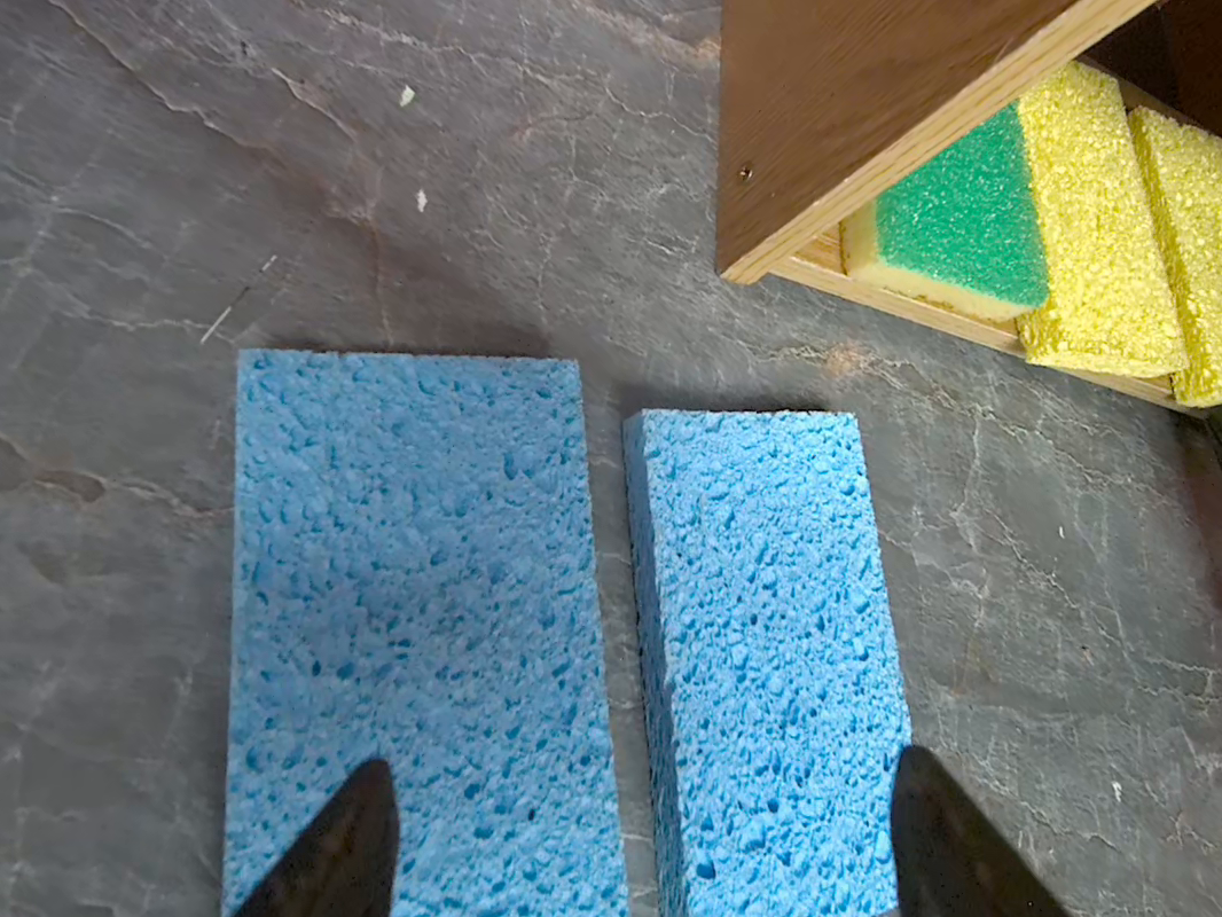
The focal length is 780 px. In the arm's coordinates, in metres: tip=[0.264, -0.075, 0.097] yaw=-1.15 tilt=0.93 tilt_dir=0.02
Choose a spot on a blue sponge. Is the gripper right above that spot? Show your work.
Blue sponge: pixel (413, 508)
Where the gripper would land: (460, 753)
Offset right in the image ≈ -0.014 m
Offset up in the image ≈ 0.045 m
Image right, in the arm's axes = (cos(yaw), sin(yaw)) = (cos(-1.15), sin(-1.15)) = (0.408, -0.913)
Image up, in the arm's axes = (-sin(yaw), cos(yaw)) = (0.913, 0.408)
Move = offset right × image right + offset up × image up = -0.014 × (0.408, -0.913) + 0.045 × (0.913, 0.408) = (0.035, 0.031) m
Goal = tip + move = (0.264, -0.075) + (0.035, 0.031) = (0.299, -0.044) m
Length of the move = √(0.035² + 0.031²) = 0.047 m
Lined up (within 0.02 m)? 0.047 ≥ 0.02, so no
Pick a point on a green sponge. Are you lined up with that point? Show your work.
Green sponge: pixel (947, 240)
Where the gripper would land: (460, 753)
Offset right in the image ≈ 0.132 m
Offset up in the image ≈ 0.129 m
Image right, in the arm's axes = (cos(yaw), sin(yaw)) = (cos(-1.15), sin(-1.15)) = (0.408, -0.913)
Image up, in the arm's axes = (-sin(yaw), cos(yaw)) = (0.913, 0.408)
Move = offset right × image right + offset up × image up = 0.132 × (0.408, -0.913) + 0.129 × (0.913, 0.408) = (0.172, -0.068) m
Goal = tip + move = (0.264, -0.075) + (0.172, -0.068) = (0.436, -0.143) m
Length of the move = √(0.172² + (-0.068)²) = 0.185 m
Lined up (within 0.02 m)? 0.185 ≥ 0.02, so no
